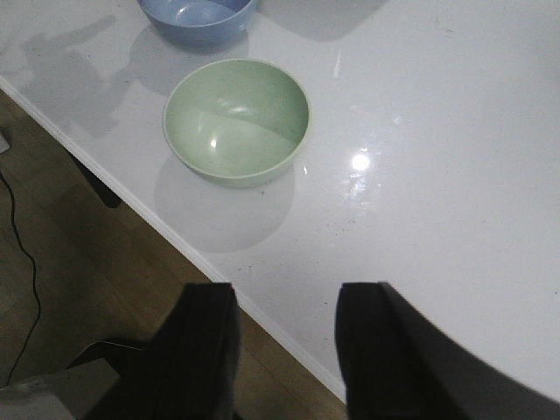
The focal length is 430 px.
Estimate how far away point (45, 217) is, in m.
1.200
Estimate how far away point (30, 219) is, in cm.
119.7
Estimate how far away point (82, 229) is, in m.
1.183
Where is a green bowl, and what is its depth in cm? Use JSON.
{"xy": [236, 115], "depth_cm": 45.7}
